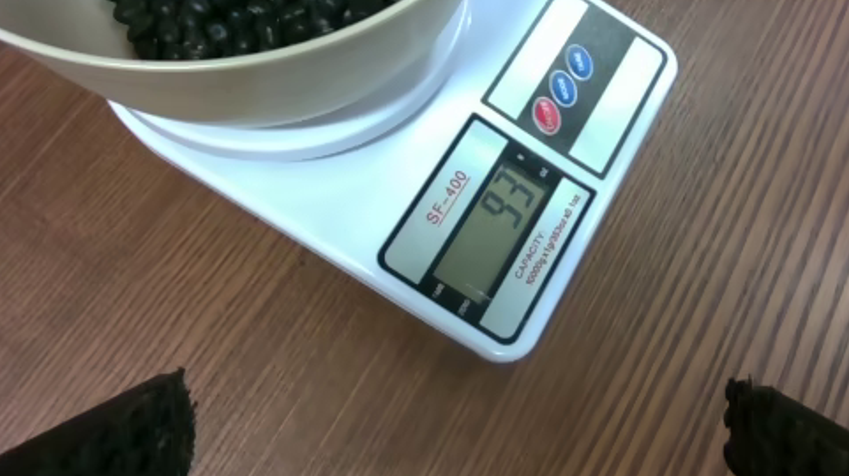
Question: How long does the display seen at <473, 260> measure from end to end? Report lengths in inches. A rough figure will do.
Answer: 2 inches

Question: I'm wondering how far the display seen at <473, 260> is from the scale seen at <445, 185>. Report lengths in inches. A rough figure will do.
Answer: 1 inch

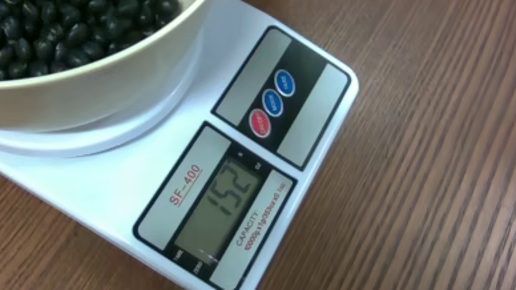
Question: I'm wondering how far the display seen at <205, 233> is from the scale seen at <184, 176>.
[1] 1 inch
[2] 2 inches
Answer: 1

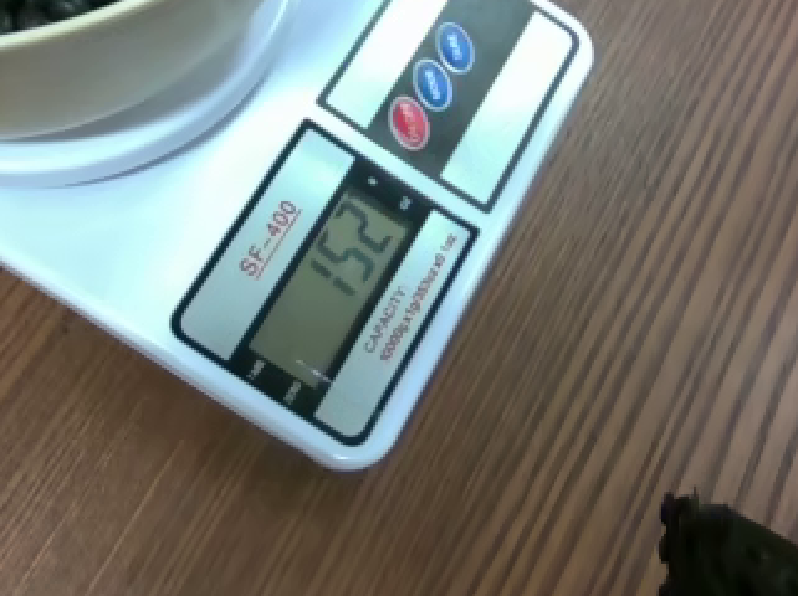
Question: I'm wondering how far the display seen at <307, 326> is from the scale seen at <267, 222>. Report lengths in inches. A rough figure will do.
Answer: 1 inch

